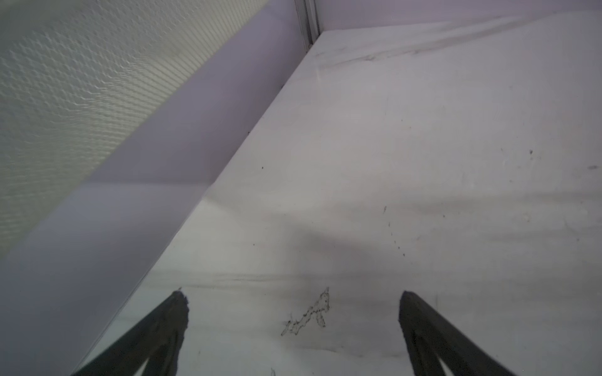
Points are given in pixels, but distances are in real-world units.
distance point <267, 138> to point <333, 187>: 128 millimetres
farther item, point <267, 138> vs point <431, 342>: point <267, 138>
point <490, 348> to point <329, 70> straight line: 354 millimetres
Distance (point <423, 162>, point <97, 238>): 334 millimetres
